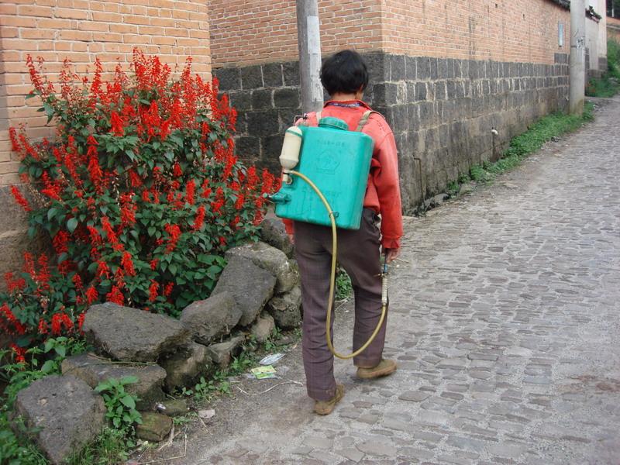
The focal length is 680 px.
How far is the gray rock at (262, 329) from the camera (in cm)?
504.3
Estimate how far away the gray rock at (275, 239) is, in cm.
559.0
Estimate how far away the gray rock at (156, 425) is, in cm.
373.8
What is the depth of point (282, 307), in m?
5.223
